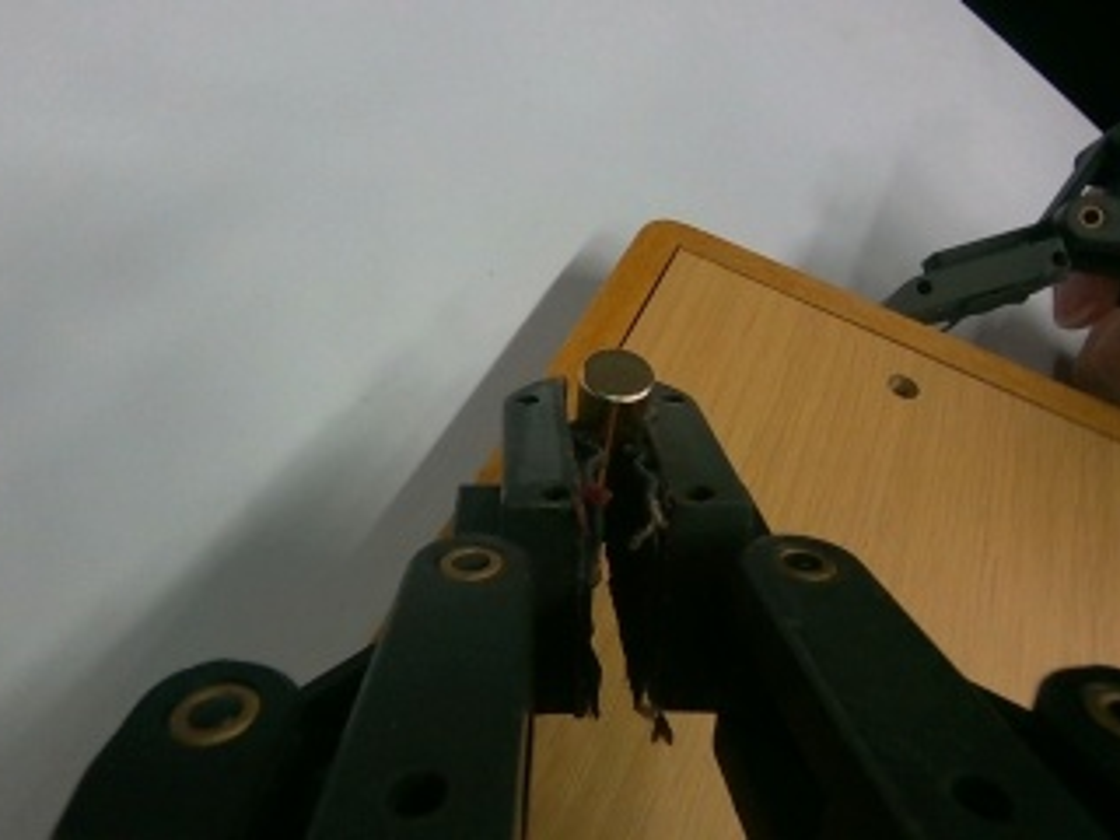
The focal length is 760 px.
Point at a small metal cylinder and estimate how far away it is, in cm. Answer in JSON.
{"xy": [617, 372], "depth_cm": 8.8}
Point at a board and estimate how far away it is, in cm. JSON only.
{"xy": [915, 526], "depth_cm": 11.6}
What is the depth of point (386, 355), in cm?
14.1
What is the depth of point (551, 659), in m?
0.074
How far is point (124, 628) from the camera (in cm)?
10.5
